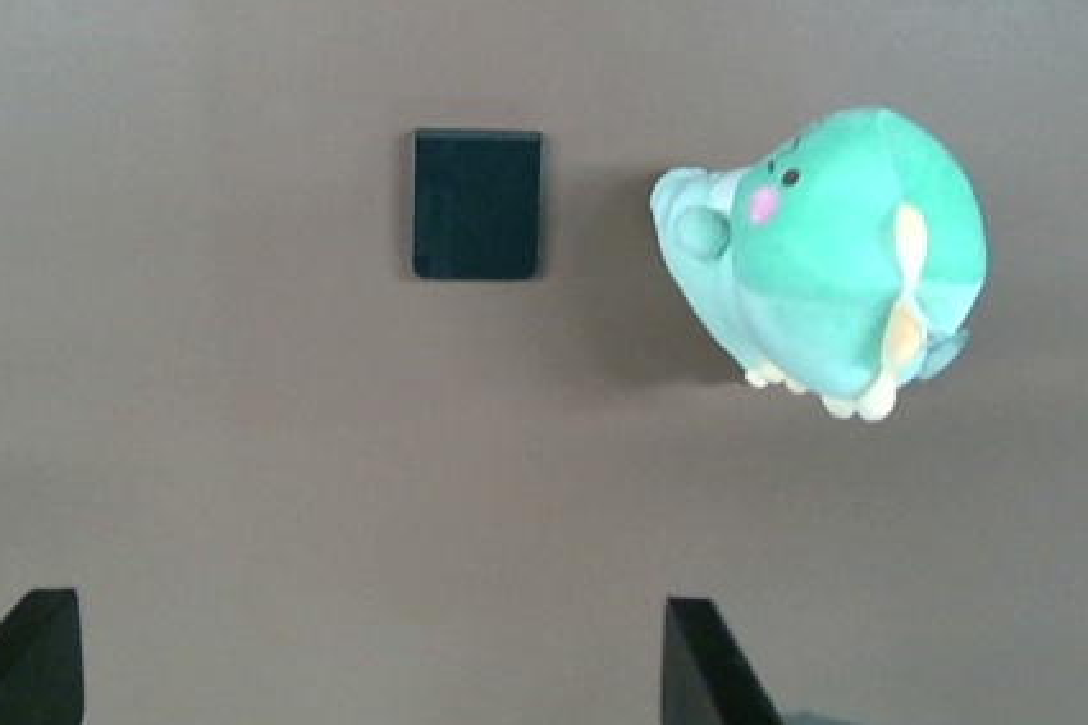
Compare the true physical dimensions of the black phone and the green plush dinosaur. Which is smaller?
black phone

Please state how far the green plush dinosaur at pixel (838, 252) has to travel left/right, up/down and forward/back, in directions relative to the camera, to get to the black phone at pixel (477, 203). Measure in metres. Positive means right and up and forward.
(-0.141, 0.029, 0.170)

